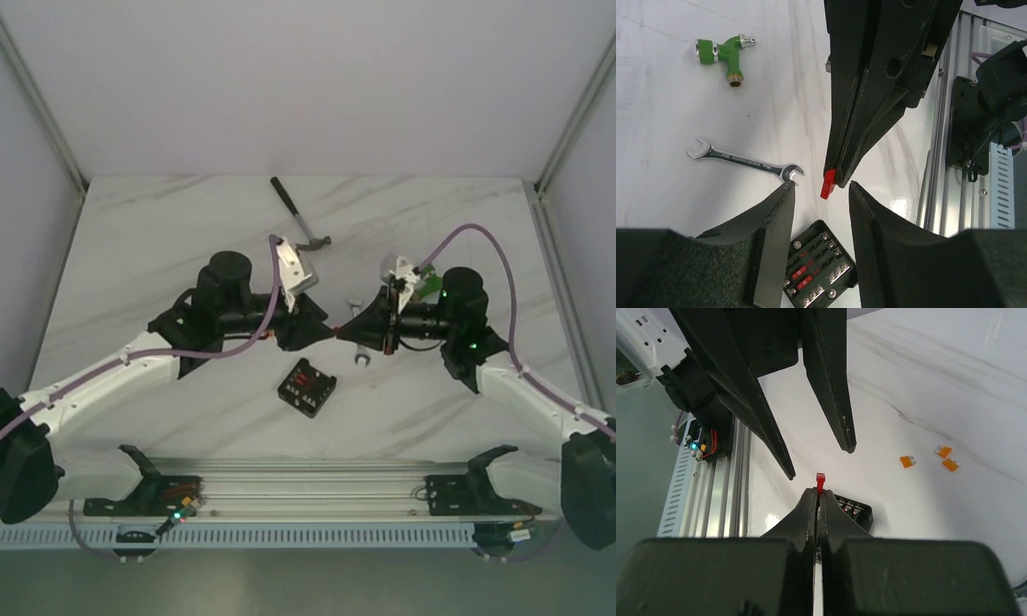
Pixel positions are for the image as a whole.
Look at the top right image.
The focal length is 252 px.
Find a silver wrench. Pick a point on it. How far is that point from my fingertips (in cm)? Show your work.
Where the fingertips would meet: at (810, 185), depth ≈ 15.0 cm
Silver wrench: at (744, 162), depth ≈ 36.8 cm
Ahead = object depth − fingertip depth = 36.8 − 15.0 = 21.8 cm
Right of the fingertips ≈ -10.6 cm
Down from the fingertips ≈ -0.7 cm
Straight-line distance = √(ahead² + right² + down²) = √(21.8² + (-10.6)² + (-0.7)²) = 24.3 cm
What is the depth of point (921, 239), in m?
0.07
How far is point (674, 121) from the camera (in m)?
0.38
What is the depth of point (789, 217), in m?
0.13
